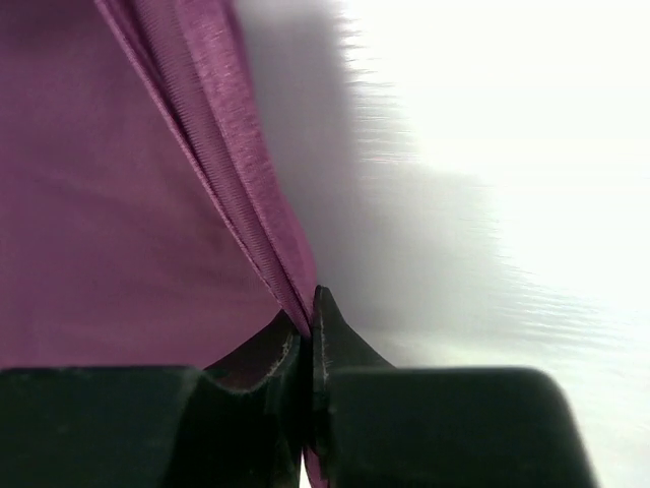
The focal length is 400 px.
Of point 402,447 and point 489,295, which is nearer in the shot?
point 402,447

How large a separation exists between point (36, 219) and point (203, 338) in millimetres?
88

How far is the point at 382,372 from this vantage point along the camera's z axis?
0.034 metres

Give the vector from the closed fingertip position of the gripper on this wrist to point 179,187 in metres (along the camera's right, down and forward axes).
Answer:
(-0.050, -0.041, 0.001)

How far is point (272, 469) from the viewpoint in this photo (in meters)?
0.067

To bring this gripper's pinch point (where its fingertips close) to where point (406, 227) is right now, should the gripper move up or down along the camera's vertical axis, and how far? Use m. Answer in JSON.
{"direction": "up", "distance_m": 0.026}

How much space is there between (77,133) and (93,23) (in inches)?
1.59

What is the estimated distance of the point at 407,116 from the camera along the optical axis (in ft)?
0.396

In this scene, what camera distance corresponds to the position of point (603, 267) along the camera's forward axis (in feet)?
0.401

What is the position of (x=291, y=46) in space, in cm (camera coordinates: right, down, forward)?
(-1.1, -6.1, 12.2)

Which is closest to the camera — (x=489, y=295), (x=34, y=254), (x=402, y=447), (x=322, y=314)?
(x=402, y=447)

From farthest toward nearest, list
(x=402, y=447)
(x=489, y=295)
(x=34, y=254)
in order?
(x=34, y=254) → (x=489, y=295) → (x=402, y=447)

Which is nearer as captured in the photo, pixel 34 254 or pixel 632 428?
pixel 632 428

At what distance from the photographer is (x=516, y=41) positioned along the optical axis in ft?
0.347

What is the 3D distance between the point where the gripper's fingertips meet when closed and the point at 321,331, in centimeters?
4.8

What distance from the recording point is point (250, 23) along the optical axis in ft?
0.401

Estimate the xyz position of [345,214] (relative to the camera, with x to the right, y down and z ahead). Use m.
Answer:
(0.006, -0.011, 0.139)

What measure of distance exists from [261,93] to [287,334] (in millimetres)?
79

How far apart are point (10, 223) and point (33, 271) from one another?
0.023 meters

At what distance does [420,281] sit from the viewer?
0.141m

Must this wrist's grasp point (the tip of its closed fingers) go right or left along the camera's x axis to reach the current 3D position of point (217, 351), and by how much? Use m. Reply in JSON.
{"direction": "left", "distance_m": 0.042}

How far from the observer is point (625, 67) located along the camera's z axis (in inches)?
4.01

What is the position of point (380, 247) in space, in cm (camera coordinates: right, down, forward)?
(1.8, 0.0, 14.0)

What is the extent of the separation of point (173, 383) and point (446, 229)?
0.367 feet

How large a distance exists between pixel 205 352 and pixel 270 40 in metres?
0.127

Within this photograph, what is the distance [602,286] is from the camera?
124mm

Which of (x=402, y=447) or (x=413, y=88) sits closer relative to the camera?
(x=402, y=447)
